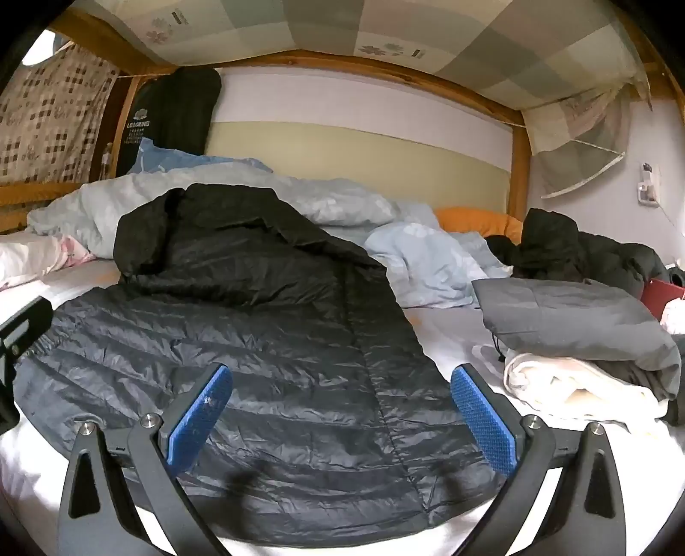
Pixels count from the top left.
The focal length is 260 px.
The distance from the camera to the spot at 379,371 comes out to 28.0 cm.
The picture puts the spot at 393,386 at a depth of 25.5 cm.
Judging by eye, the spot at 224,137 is 93.1 cm from the camera.
